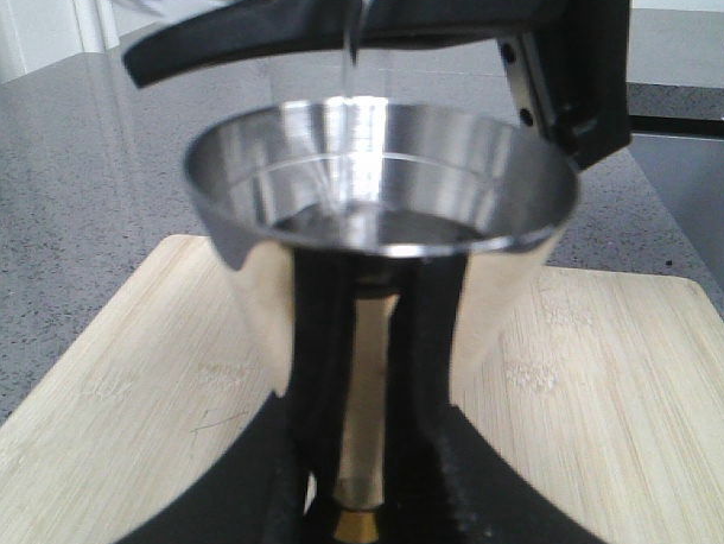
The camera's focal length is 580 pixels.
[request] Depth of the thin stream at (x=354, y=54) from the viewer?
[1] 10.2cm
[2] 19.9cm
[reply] [1] 10.2cm
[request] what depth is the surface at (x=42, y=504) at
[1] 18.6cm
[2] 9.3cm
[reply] [1] 18.6cm
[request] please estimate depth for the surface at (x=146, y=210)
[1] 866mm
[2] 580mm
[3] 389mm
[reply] [3] 389mm
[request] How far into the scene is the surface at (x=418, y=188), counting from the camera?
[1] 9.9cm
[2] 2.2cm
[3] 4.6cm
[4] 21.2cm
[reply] [1] 9.9cm
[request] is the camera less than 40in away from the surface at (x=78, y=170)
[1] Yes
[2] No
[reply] [1] Yes
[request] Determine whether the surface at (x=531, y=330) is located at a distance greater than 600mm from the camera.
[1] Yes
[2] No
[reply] [2] No
